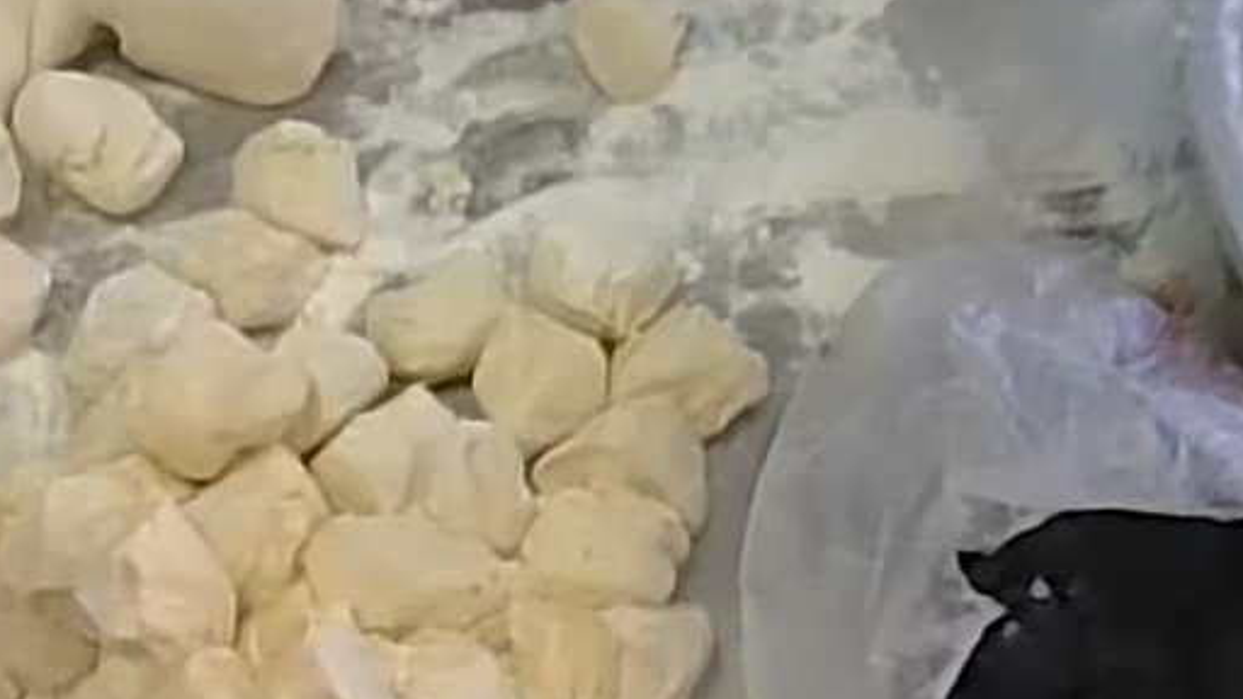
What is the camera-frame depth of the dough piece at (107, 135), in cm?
57.0
